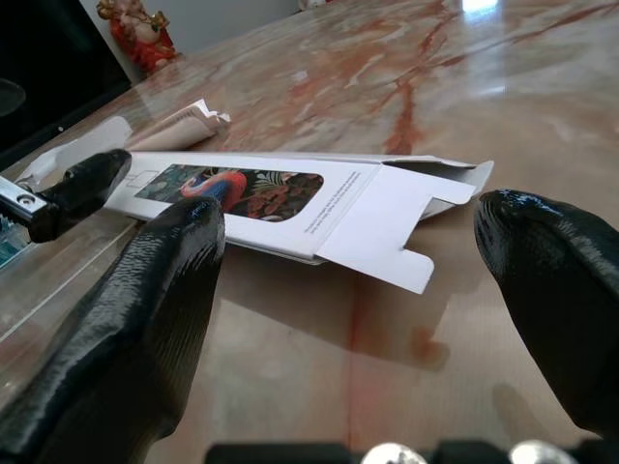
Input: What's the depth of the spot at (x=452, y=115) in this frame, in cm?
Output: It's roughly 25.0 cm from the lens.
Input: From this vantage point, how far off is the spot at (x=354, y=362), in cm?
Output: 13.6 cm from the camera.
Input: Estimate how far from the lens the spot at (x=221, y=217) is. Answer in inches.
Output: It's roughly 4.0 in from the lens.
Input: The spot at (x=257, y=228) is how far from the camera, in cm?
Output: Approximately 16.4 cm.
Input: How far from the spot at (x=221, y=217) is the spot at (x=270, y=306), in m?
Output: The distance is about 0.082 m.
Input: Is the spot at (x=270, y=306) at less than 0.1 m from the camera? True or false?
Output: false
